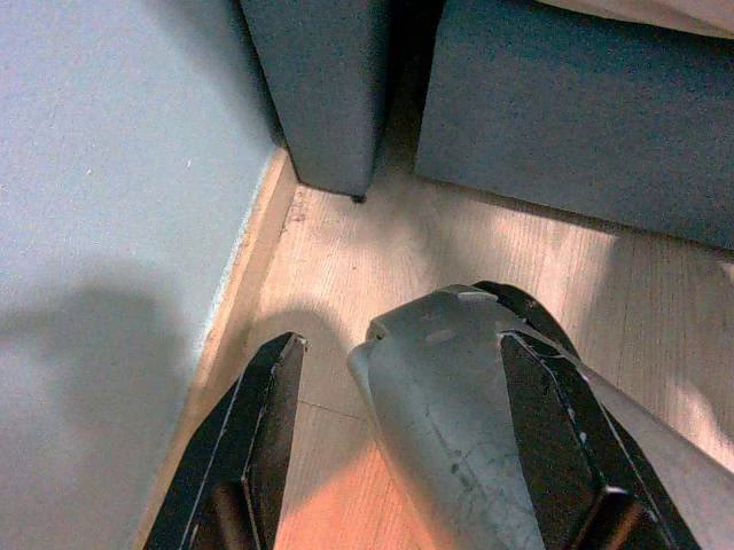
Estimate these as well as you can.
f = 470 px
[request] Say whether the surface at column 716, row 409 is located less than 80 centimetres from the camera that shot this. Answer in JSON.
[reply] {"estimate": true}
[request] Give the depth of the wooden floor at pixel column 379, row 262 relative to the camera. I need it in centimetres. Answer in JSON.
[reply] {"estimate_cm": 54.5}
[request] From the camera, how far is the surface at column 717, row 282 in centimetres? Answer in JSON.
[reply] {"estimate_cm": 53.4}
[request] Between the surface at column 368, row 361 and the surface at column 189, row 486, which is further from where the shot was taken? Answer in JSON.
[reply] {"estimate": "surface at column 368, row 361"}
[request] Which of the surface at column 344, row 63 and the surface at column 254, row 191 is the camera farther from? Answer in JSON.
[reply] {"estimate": "surface at column 254, row 191"}
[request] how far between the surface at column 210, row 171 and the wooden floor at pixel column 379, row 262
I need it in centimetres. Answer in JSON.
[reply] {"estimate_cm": 22.1}
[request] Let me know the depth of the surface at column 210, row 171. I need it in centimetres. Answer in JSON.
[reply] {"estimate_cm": 39.7}
